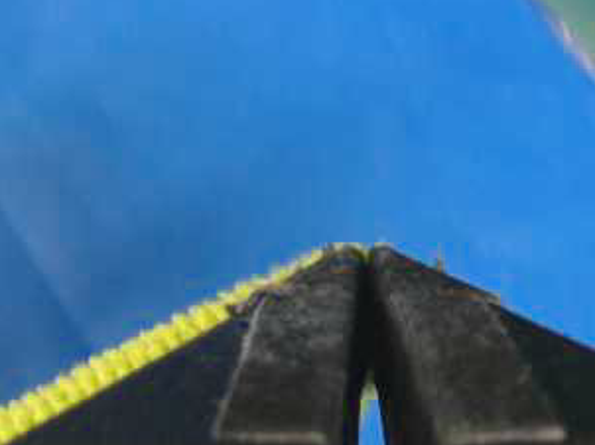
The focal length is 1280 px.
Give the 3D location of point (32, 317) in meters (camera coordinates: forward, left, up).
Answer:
(0.355, 0.073, -0.026)

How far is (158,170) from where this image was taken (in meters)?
0.37

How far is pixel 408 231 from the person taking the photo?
0.36 m

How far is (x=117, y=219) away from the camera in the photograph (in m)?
0.37

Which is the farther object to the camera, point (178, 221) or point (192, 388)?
point (178, 221)

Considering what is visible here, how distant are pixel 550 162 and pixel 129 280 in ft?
0.41

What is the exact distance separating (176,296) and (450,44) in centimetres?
11.4

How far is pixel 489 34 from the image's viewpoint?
389 mm

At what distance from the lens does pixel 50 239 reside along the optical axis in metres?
0.36

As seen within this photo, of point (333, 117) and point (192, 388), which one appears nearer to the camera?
point (192, 388)

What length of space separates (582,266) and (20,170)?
0.16m

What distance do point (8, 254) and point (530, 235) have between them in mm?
147

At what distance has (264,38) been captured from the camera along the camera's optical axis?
0.39 m

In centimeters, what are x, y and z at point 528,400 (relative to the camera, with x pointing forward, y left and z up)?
(9.2, -1.7, -1.3)

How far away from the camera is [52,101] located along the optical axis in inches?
15.02

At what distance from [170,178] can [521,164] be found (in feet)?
0.33

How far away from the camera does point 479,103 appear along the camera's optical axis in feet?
1.25

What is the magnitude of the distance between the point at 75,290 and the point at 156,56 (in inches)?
3.06

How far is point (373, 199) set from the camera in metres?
0.37

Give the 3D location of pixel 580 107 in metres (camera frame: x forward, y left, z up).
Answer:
(0.379, -0.084, 0.034)
